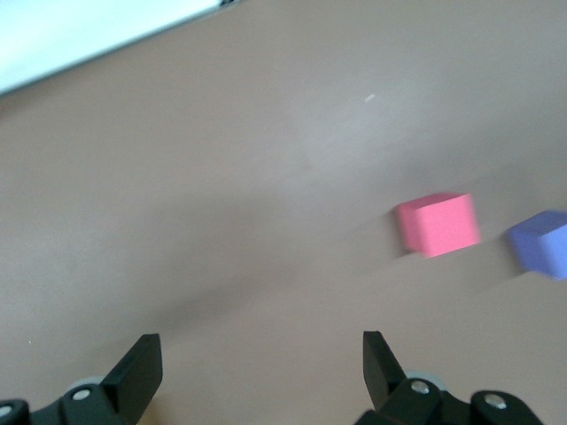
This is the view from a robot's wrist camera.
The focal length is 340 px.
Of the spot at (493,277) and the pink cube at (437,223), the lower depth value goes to the pink cube at (437,223).
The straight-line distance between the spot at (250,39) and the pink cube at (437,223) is 31 centimeters.
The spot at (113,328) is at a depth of 43 centimeters.
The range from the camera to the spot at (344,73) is 42 centimeters.
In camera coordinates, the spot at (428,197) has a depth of 43 centimeters.
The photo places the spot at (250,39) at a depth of 41 centimeters.
